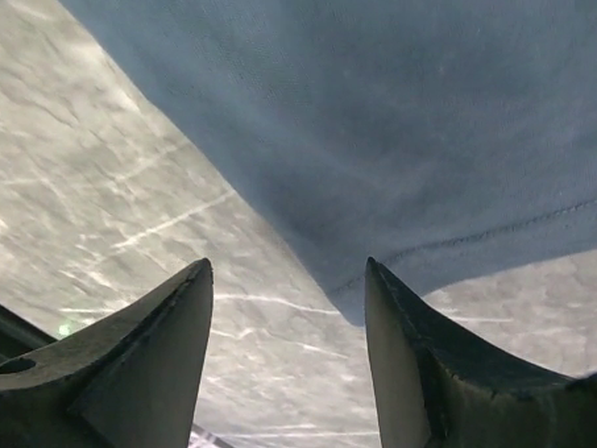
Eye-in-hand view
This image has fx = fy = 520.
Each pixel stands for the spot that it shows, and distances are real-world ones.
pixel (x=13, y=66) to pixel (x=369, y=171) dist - 10.0 cm
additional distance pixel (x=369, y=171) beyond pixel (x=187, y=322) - 2.9 cm
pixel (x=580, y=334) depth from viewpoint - 20.2 cm
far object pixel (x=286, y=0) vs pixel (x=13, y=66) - pixel (x=13, y=66)
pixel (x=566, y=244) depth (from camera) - 16.5 cm
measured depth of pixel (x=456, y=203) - 15.6 cm
